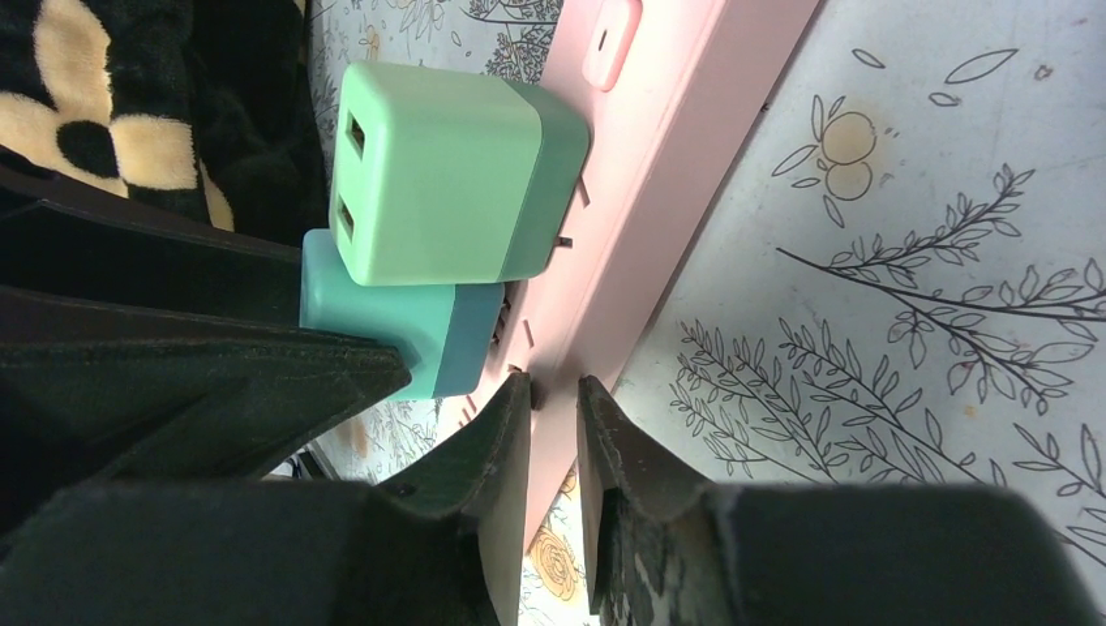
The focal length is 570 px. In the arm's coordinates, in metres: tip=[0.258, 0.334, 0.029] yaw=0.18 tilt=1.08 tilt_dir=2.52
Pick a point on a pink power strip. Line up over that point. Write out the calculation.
Pink power strip: at (665, 68)
Spot straight below the gripper: (555, 388)
Offset right in the picture ~ 0.040 m
Offset up in the picture ~ 0.071 m
Picture right, in the arm's axes = (cos(yaw), sin(yaw)) = (cos(0.18), sin(0.18)) = (0.984, 0.179)
Picture up, in the arm's axes = (-sin(yaw), cos(yaw)) = (-0.179, 0.984)
Move = offset right * picture right + offset up * picture up = 0.040 * (0.984, 0.179) + 0.071 * (-0.179, 0.984) = (0.027, 0.077) m
Goal = tip + move = (0.258, 0.334) + (0.027, 0.077) = (0.285, 0.411) m
Length of the move = sqrt(0.027**2 + 0.077**2) = 0.082 m
Lined up already (within 0.02 m)? 0.082 >= 0.02, so no
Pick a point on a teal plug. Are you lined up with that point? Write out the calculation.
Teal plug: at (432, 320)
Spot straight below the gripper: (555, 388)
Offset right in the picture ~ -0.007 m
Offset up in the picture ~ 0.021 m
Picture right, in the arm's axes = (cos(yaw), sin(yaw)) = (cos(0.18), sin(0.18)) = (0.984, 0.179)
Picture up, in the arm's axes = (-sin(yaw), cos(yaw)) = (-0.179, 0.984)
Move = offset right * picture right + offset up * picture up = -0.007 * (0.984, 0.179) + 0.021 * (-0.179, 0.984) = (-0.011, 0.019) m
Goal = tip + move = (0.258, 0.334) + (-0.011, 0.019) = (0.247, 0.353) m
Length of the move = sqrt((-0.011)**2 + 0.019**2) = 0.022 m
Lined up (within 0.02 m)? 0.022 >= 0.02, so no
